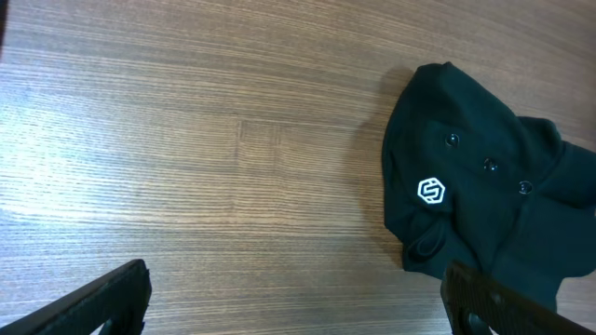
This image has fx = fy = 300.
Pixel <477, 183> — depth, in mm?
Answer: Approx. 274 mm.
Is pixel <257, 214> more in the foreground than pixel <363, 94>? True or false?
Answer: True.
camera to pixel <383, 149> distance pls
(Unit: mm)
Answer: Approx. 313 mm.
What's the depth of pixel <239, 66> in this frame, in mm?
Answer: Approx. 283 mm.
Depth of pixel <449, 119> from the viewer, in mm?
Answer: Approx. 277 mm.
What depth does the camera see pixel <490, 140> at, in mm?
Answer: Approx. 270 mm.
